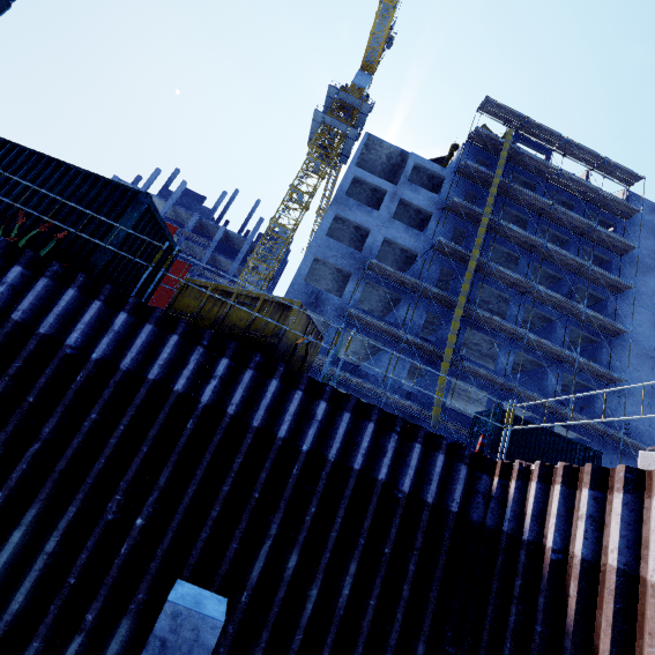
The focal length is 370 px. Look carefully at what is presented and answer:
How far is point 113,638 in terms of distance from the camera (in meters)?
5.30

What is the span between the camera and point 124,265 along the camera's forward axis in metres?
8.82

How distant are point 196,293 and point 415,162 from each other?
26794 mm

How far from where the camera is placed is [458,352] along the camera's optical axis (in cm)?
2589

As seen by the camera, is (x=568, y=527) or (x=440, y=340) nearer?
(x=568, y=527)

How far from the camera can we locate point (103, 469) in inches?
234

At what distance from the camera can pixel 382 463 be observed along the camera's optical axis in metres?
6.84

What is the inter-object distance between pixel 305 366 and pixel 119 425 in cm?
435

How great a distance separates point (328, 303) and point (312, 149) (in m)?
25.9

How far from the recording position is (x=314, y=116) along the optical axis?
4340 centimetres

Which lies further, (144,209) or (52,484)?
(144,209)

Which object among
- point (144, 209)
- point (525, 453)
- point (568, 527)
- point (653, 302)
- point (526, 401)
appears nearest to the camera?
point (568, 527)

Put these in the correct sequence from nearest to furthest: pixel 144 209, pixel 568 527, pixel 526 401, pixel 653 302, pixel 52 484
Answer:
pixel 568 527, pixel 52 484, pixel 144 209, pixel 526 401, pixel 653 302

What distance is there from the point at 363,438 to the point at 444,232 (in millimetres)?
25328

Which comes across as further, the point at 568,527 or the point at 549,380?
the point at 549,380

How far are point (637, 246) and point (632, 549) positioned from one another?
35026mm

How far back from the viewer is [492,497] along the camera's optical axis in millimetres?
6949

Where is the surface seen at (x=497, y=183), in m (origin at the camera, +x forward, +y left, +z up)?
(28.28, -12.95, 11.03)

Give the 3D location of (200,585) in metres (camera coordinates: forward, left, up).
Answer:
(5.82, 2.01, -4.06)

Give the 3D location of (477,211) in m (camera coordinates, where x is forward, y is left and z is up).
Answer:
(28.29, -11.46, 8.83)

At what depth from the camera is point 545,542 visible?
563cm

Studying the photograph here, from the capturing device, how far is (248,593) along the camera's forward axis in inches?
228

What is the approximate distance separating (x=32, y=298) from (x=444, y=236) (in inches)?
1073
